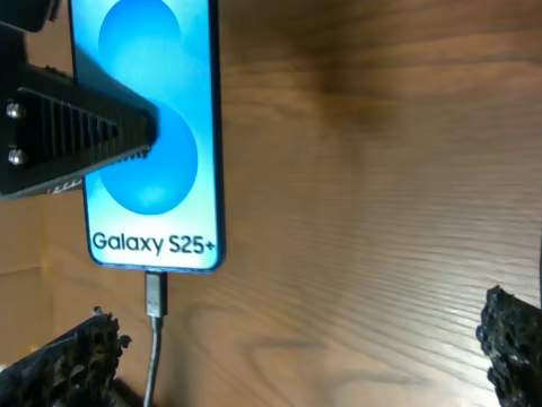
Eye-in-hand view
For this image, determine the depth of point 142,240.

186 mm

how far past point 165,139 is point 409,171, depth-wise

51 mm

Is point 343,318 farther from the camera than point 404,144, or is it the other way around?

point 343,318

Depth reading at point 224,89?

344 mm

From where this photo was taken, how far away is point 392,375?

248 mm

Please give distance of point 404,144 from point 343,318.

135 mm

